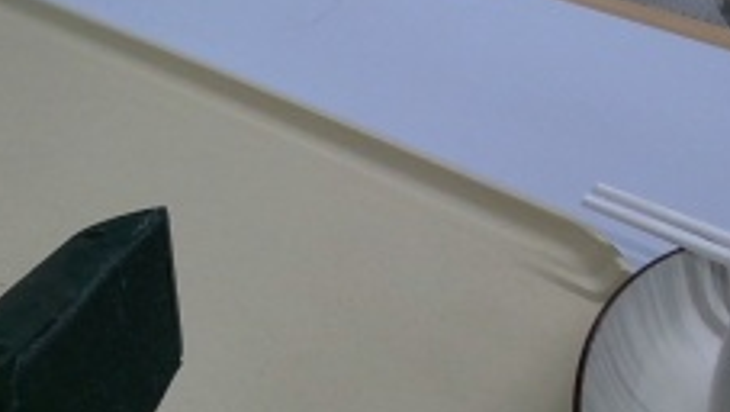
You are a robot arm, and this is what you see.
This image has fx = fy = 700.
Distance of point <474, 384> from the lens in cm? 19.3
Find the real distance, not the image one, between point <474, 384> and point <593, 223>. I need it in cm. 9.4
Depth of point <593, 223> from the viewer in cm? 25.6
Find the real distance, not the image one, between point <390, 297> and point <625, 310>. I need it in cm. 7.0
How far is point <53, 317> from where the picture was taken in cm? 7.0
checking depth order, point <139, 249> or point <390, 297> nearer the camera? point <139, 249>
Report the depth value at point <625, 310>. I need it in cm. 18.3
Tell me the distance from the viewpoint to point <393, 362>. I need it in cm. 19.8
